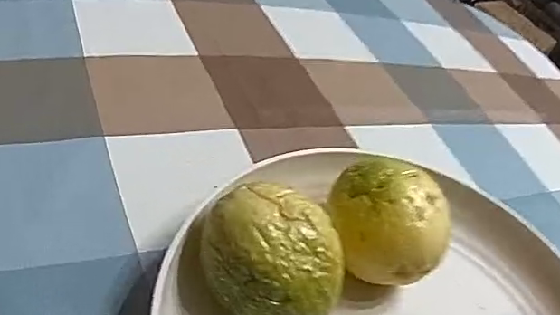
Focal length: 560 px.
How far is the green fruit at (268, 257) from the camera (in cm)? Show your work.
Real span ≈ 5.1 cm
Endpoints: (201, 257), (343, 257)
Span in the image = 343 - 201 = 142 px
Distance from the camera = focal length × real span / span in the image = 560 × 5.1 / 142 = 20.1 cm
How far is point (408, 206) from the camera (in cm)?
22.9
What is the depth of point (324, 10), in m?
0.46
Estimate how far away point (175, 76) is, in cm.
32.3
